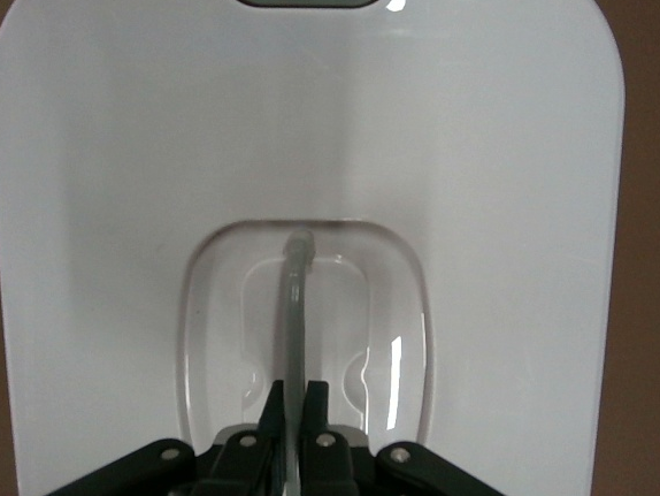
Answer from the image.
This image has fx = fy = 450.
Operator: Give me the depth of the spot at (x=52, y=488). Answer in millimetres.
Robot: 197 millimetres.
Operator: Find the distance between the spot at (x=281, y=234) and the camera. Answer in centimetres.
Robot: 18.4 centimetres.
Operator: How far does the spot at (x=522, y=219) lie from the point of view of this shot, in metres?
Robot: 0.183 metres.
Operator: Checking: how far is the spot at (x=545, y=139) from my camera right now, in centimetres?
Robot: 17.8 centimetres.
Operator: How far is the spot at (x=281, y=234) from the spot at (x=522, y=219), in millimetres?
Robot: 99 millimetres.
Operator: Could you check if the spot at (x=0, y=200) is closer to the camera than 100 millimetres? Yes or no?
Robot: No.
